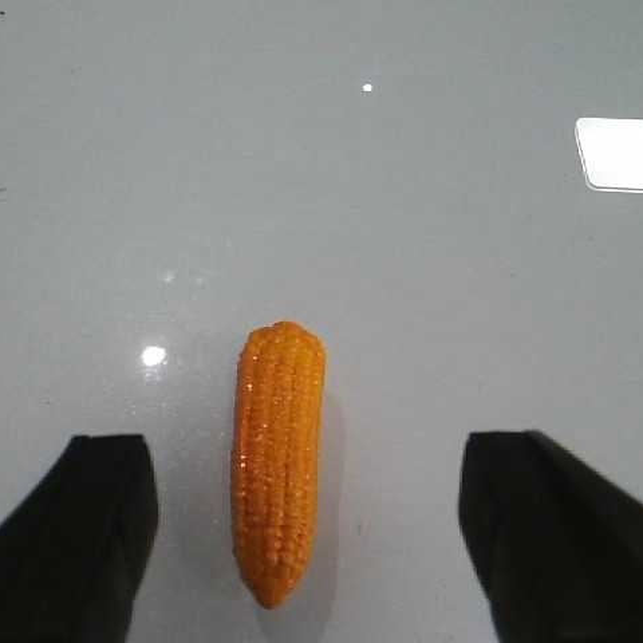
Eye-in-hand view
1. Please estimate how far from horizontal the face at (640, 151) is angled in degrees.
Approx. 1 deg
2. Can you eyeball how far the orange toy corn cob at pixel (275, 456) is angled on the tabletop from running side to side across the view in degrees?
Approx. 88 deg
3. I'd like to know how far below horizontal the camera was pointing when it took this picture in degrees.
Approx. 57 deg
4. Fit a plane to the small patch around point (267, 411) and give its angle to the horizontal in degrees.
Approx. 5 deg
